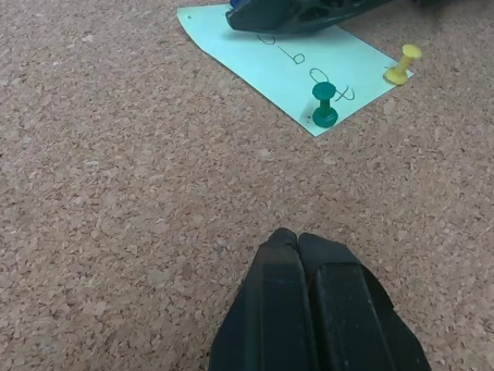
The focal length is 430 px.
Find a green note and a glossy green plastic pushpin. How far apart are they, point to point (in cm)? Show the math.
Green note: at (283, 67), depth ≈ 14.8 cm
Glossy green plastic pushpin: at (323, 90), depth ≈ 12.3 cm
Gap across the image ≈ 1.8 cm
Depth gap = 14.8 - 12.3 = 2.5 cm
Straight-line distance = sqrt(gap across the image^2 + depth gap^2) = sqrt(1.8^2 + 2.5^2) = 3.1 cm
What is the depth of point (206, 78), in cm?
14.4
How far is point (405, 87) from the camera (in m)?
0.145
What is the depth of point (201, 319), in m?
0.096
